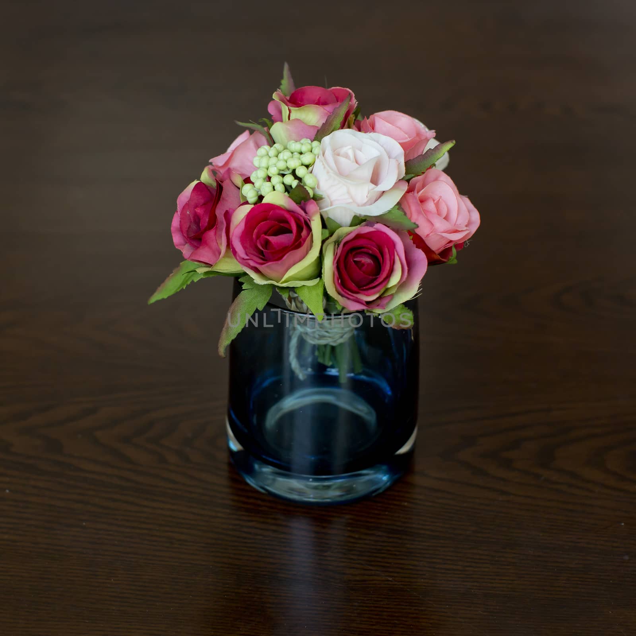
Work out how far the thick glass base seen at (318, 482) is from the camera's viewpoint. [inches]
29.5 inches

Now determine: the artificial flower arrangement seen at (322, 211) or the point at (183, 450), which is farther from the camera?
the point at (183, 450)

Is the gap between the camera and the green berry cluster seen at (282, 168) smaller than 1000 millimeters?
yes

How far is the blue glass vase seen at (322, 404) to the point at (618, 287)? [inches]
13.5 inches

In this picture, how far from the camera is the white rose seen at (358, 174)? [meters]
0.630 meters

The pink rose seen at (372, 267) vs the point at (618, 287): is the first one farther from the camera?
no

